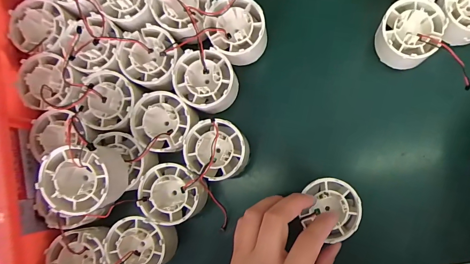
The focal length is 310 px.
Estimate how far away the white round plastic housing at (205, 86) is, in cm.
28.2
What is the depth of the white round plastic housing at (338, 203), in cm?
26.3
